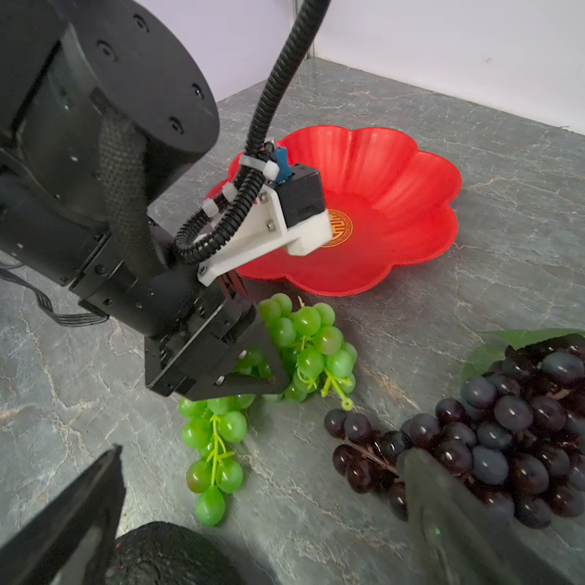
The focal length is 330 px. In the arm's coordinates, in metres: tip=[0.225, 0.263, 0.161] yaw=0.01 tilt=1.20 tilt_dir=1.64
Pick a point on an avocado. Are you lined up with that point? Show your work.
Avocado: pixel (174, 557)
Where the gripper would land, going straight down: (299, 537)
Error right in the image ~ -0.064 m
Error up in the image ~ -0.010 m
Image right, in the arm's axes = (cos(yaw), sin(yaw)) = (cos(0.01), sin(0.01)) = (1.000, 0.010)
Image up, in the arm's axes = (-sin(yaw), cos(yaw)) = (-0.010, 1.000)
Move = error right * image right + error up * image up = -0.064 * (1.000, 0.010) + (-0.010) * (-0.010, 1.000) = (-0.064, -0.011) m
New position = tip + move = (0.225, 0.263) + (-0.064, -0.011) = (0.161, 0.252) m
Distance to move = sqrt((-0.064)**2 + (-0.011)**2) = 0.065 m
Lined up (within 0.02 m)? 0.065 >= 0.02, so no
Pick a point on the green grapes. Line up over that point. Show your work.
Green grapes: pixel (308, 323)
Where the gripper would land, going straight down: (299, 537)
Error right in the image ~ 0.020 m
Error up in the image ~ 0.108 m
Image right, in the arm's axes = (cos(yaw), sin(yaw)) = (cos(0.01), sin(0.01)) = (1.000, 0.010)
Image up, in the arm's axes = (-sin(yaw), cos(yaw)) = (-0.010, 1.000)
Move = error right * image right + error up * image up = 0.020 * (1.000, 0.010) + 0.108 * (-0.010, 1.000) = (0.019, 0.108) m
New position = tip + move = (0.225, 0.263) + (0.019, 0.108) = (0.244, 0.371) m
Distance to move = sqrt(0.019**2 + 0.108**2) = 0.110 m
Already lined up (within 0.02 m)? 0.110 >= 0.02, so no
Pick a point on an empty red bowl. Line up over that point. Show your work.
Empty red bowl: pixel (423, 168)
Where the gripper would land, going straight down: (299, 537)
Error right in the image ~ 0.158 m
Error up in the image ~ 0.285 m
Image right, in the arm's axes = (cos(yaw), sin(yaw)) = (cos(0.01), sin(0.01)) = (1.000, 0.010)
Image up, in the arm's axes = (-sin(yaw), cos(yaw)) = (-0.010, 1.000)
Move = error right * image right + error up * image up = 0.158 * (1.000, 0.010) + 0.285 * (-0.010, 1.000) = (0.155, 0.287) m
New position = tip + move = (0.225, 0.263) + (0.155, 0.287) = (0.380, 0.550) m
Distance to move = sqrt(0.155**2 + 0.287**2) = 0.326 m
Already lined up (within 0.02 m)? 0.326 >= 0.02, so no
